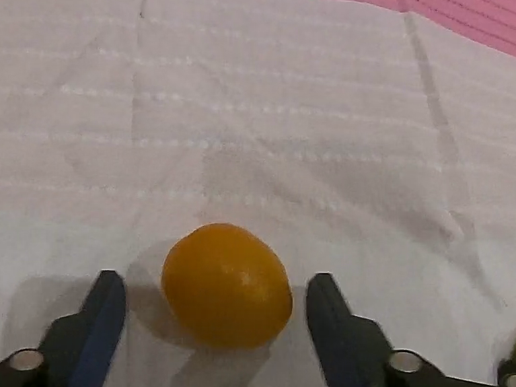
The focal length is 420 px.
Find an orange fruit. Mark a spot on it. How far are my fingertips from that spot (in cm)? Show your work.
Where the fingertips would meet: at (213, 277), depth ≈ 13.1 cm
Orange fruit: at (225, 285), depth ≈ 10.3 cm
Forward = object depth - fingertip depth = 10.3 - 13.1 = -2.8 cm
Right of the fingertips ≈ 0.3 cm
Down from the fingertips ≈ -0.5 cm
Total distance = √(forward² + right² + down²) = √((-2.8)² + 0.3² + (-0.5)²) = 2.9 cm
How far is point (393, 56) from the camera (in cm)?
18.5
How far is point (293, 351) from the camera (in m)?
0.127
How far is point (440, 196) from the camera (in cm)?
15.8
